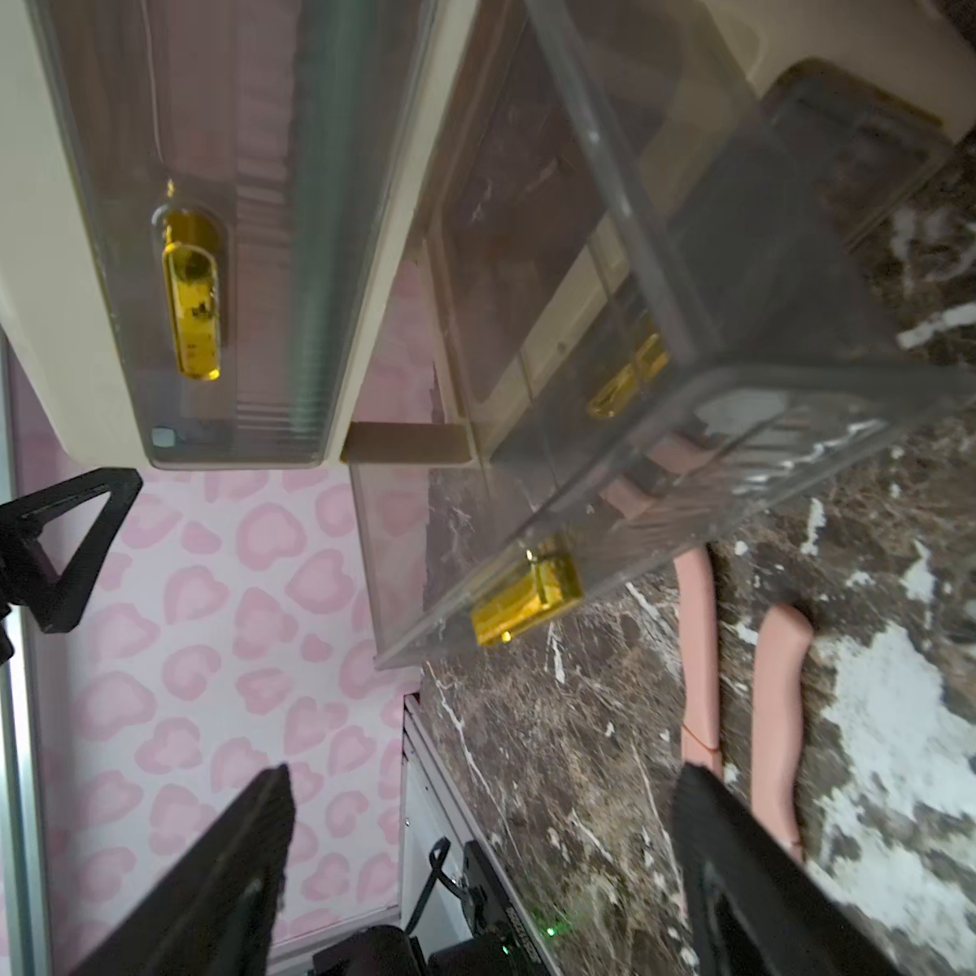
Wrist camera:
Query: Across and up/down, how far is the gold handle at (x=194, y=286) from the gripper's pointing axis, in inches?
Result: Go 2.9 in left and 2.7 in up.
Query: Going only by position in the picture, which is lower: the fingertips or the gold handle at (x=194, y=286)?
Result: The fingertips are lower in the picture.
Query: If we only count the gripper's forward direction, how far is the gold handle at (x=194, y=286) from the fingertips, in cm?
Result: I'd say 8.2 cm.
